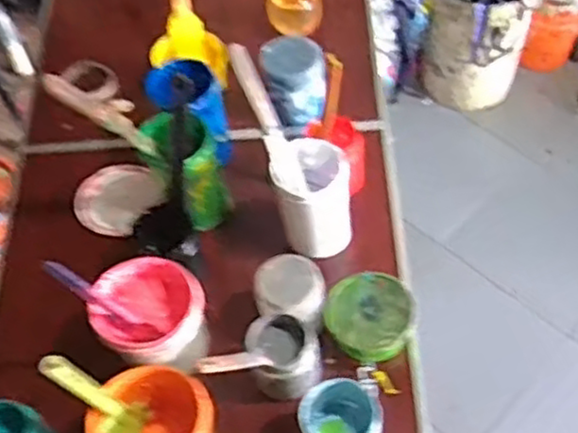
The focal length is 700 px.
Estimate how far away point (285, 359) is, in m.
0.85
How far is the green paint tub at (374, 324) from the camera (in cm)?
93.8
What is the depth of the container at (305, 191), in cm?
97.0
